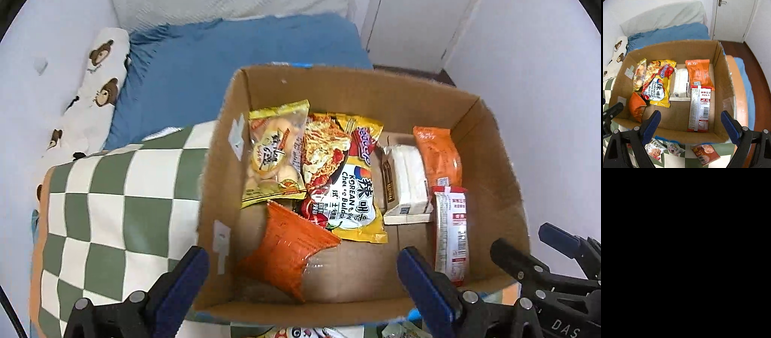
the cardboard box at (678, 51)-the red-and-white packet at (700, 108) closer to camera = red-and-white packet
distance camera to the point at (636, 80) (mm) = 249
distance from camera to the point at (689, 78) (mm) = 244
